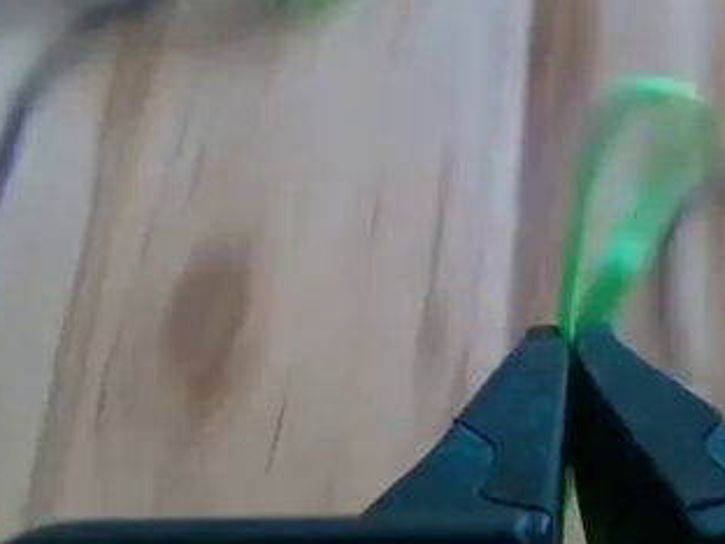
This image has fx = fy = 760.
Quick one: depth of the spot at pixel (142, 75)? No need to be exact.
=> 19 centimetres
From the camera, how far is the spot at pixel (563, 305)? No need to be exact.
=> 16 centimetres
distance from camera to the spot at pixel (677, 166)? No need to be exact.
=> 16 centimetres
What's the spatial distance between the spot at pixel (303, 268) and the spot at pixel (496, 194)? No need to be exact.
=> 5 centimetres
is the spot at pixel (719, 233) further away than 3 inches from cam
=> Yep
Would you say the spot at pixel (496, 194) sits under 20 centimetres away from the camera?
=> Yep
